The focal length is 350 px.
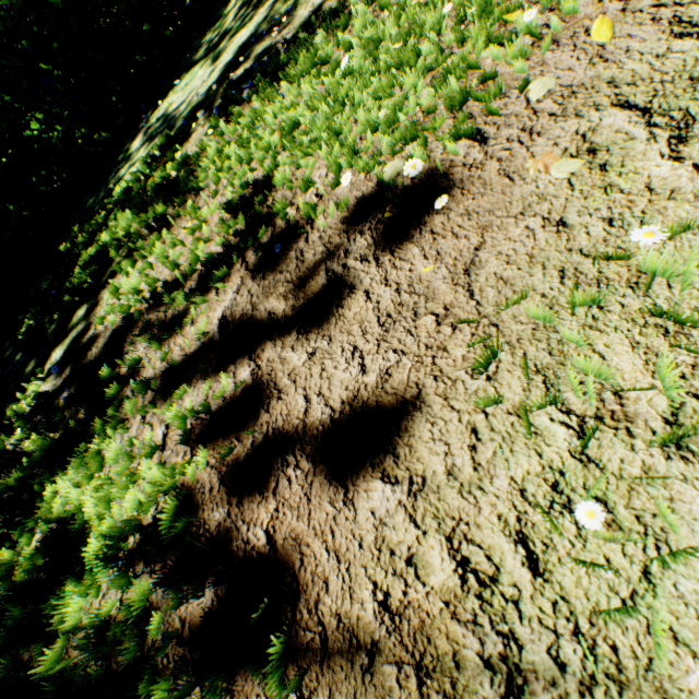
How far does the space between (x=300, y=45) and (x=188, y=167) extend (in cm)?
137

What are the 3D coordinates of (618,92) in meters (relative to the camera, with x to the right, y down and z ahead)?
(0.92, -0.88, 1.20)

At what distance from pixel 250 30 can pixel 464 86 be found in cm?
390

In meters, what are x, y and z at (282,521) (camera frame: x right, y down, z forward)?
(-0.26, 0.67, 1.36)

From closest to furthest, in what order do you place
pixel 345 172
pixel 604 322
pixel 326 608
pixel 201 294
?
pixel 604 322
pixel 326 608
pixel 345 172
pixel 201 294

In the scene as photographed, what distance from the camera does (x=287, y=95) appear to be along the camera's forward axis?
2680 mm

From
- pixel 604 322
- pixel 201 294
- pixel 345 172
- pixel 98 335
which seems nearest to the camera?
pixel 604 322

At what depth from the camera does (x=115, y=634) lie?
4.90 ft

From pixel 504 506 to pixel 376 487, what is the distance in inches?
16.2

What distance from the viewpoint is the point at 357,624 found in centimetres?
107

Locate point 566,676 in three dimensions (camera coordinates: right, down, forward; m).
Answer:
(0.49, 0.73, 0.78)

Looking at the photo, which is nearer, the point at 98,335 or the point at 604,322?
the point at 604,322

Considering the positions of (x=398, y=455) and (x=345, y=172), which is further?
(x=345, y=172)

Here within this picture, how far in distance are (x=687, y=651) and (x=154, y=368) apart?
101 inches

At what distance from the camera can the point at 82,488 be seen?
2109 mm

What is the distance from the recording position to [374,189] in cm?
178

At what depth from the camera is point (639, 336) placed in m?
0.92

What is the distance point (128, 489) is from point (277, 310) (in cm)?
122

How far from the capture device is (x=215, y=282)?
2.26 m

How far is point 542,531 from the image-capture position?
2.96ft

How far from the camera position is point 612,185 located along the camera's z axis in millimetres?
1090

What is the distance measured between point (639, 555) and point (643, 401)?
0.35 metres

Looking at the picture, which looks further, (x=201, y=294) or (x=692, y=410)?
(x=201, y=294)
